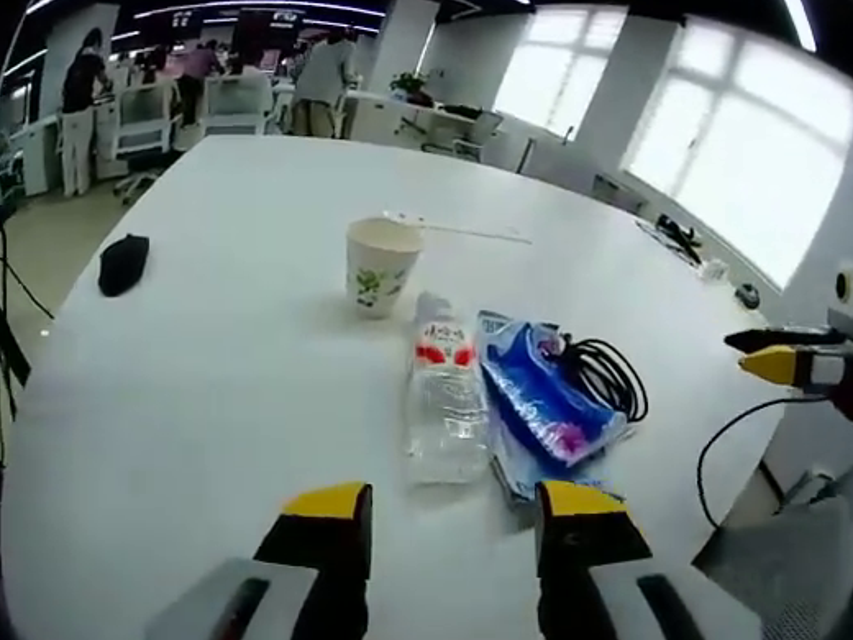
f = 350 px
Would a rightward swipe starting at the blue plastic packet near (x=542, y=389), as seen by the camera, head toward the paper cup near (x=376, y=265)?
no
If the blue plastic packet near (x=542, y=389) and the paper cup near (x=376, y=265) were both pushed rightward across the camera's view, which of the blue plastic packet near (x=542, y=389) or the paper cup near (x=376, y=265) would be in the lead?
the blue plastic packet
